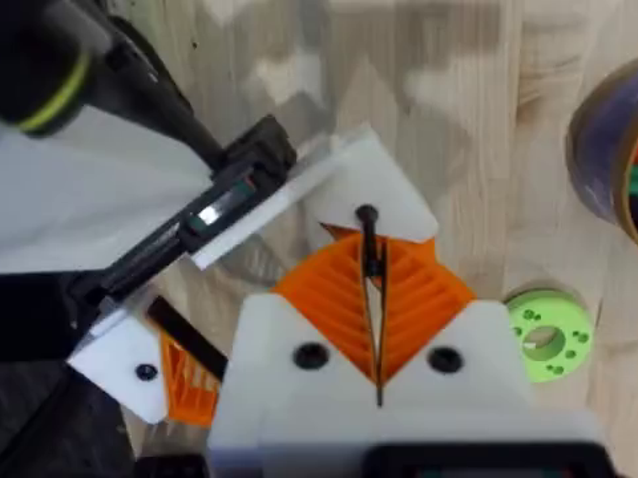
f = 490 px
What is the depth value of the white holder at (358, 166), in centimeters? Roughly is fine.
~19 centimeters

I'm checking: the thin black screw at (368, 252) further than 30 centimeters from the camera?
No

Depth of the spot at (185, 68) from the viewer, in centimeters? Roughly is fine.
~36 centimeters

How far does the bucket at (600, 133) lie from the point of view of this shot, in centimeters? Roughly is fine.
~31 centimeters

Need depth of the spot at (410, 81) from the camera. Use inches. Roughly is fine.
~14 inches

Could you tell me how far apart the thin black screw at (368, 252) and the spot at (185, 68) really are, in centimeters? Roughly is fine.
~25 centimeters

